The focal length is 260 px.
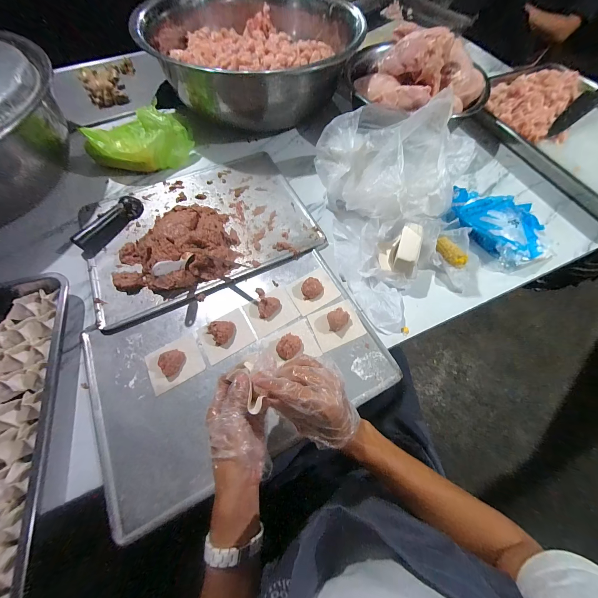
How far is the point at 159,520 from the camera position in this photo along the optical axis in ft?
1.127

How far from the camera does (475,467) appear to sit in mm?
945

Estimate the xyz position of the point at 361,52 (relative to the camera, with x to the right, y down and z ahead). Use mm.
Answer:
(157, -618, 650)

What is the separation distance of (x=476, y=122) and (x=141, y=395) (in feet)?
3.265

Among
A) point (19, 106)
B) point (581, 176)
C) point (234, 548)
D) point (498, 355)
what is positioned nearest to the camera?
point (234, 548)

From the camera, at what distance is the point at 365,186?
1.722 feet

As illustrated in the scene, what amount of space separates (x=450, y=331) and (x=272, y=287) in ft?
3.310

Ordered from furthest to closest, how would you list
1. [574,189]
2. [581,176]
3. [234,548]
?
[581,176]
[574,189]
[234,548]

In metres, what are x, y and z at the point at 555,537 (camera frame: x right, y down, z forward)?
(0.978, 0.907, 0.986)

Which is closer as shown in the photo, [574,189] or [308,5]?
[574,189]

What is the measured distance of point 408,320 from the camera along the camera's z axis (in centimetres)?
47.2

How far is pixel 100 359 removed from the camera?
17.24 inches

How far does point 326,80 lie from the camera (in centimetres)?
66.3

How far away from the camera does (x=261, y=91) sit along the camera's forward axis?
2.018ft

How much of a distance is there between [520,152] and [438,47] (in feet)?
1.041

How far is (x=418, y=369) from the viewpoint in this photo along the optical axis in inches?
43.47

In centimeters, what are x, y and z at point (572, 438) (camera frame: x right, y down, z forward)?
(114.3, 58.3, 108.0)

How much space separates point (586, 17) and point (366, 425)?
2137mm

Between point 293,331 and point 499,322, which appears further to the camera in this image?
point 499,322

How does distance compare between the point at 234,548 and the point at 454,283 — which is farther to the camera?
the point at 454,283

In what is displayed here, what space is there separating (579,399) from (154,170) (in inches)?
70.56

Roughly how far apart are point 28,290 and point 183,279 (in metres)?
0.271

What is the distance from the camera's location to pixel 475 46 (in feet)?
2.921
